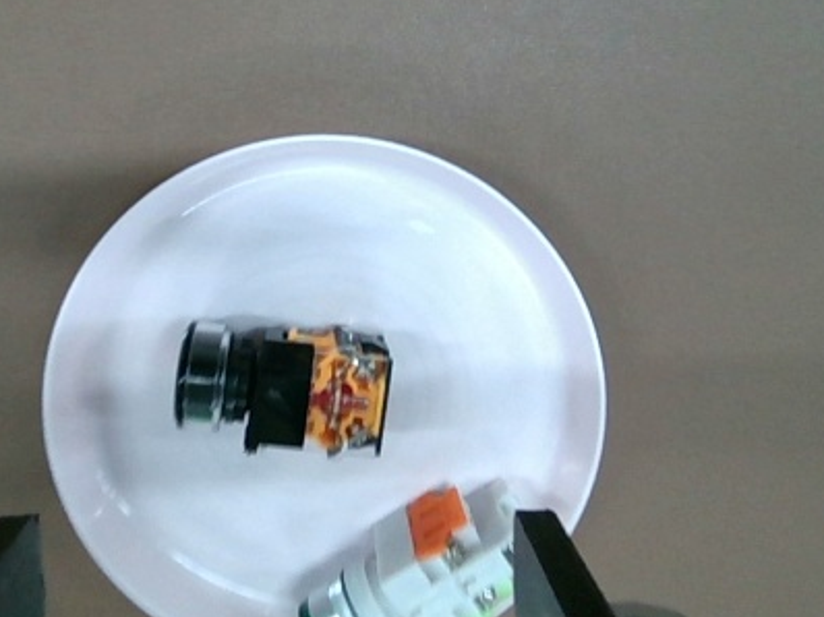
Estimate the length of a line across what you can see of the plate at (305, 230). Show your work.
True size ≈ 18.5 cm
Opposite edges: (74, 524), (551, 248)
Apparent size = √((551 - 74)² + (524 - 248)²) = 551 px
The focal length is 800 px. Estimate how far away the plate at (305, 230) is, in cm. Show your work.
Distance from the camera = focal length × true size / apparent size = 800 × 18.5 / 551 = 26.9 cm
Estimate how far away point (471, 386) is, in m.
0.277
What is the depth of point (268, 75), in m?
0.263
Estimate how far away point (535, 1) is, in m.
0.260
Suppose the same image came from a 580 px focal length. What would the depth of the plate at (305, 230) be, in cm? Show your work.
Distance from the camera = focal length × true size / apparent size = 580 × 18.5 / 551 = 19.5 cm
